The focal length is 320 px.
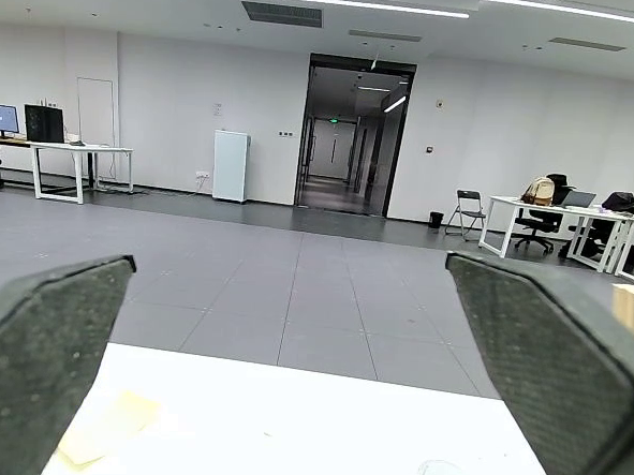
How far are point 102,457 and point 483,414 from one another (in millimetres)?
419

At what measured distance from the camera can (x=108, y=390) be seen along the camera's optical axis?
0.351 metres

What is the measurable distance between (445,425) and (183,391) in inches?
12.14

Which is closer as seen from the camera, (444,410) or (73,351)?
(73,351)

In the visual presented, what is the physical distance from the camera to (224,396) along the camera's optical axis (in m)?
0.369

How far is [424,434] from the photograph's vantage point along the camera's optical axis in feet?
1.168

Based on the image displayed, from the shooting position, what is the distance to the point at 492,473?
12.53 inches

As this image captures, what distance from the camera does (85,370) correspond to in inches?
2.91

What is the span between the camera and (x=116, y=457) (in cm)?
27.7

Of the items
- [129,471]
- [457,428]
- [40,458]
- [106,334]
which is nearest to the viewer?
[40,458]

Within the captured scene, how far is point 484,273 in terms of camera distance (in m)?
0.078

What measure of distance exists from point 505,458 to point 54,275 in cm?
43.8

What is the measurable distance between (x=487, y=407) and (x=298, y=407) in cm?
24.6

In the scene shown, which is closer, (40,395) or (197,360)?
(40,395)

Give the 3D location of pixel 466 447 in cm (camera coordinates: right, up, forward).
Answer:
(16.1, -22.8, 34.5)

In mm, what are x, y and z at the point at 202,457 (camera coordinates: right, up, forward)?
(-107, -205, 291)

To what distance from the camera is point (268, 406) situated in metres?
0.363

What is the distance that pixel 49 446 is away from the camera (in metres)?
0.062

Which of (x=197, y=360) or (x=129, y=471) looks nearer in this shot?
(x=129, y=471)

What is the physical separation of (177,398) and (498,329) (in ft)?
1.254

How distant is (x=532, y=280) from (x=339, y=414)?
362 mm

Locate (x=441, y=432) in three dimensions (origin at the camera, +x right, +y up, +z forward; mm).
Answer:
(141, -222, 362)

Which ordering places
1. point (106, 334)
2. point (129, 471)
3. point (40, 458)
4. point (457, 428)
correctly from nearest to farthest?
point (40, 458)
point (106, 334)
point (129, 471)
point (457, 428)
